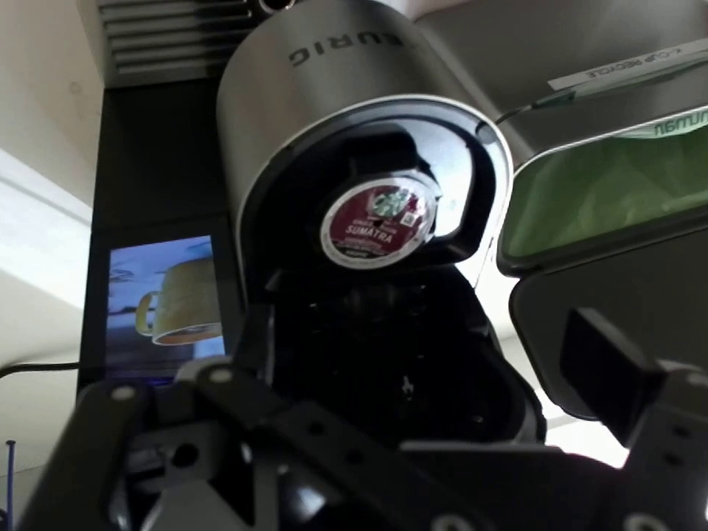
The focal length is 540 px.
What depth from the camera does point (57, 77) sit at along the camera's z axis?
425mm

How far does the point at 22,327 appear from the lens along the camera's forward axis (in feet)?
2.00

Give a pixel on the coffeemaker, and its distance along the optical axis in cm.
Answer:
[319,74], 20.3 cm

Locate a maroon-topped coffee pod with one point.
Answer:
(382,221)

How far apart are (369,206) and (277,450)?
0.469 feet

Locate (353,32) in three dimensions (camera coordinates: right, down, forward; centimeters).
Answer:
(-0.1, -9.4, 21.8)

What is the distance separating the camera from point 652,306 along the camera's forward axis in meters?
0.40

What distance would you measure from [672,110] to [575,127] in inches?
2.30

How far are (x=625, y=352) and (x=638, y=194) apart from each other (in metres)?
0.35

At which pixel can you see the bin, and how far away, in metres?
[636, 96], 0.361 metres

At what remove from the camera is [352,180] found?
207mm

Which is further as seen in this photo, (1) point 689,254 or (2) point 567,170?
(2) point 567,170

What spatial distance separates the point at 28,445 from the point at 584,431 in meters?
0.87

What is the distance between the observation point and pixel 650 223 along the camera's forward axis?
1.411ft

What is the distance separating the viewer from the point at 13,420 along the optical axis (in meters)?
0.73

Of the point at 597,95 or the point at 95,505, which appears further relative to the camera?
the point at 597,95

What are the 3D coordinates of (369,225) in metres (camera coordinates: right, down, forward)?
(0.006, -0.017, 0.228)

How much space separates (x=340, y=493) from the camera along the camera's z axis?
78 mm

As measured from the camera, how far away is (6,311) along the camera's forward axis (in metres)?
0.59

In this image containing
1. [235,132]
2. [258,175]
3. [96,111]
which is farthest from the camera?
[96,111]
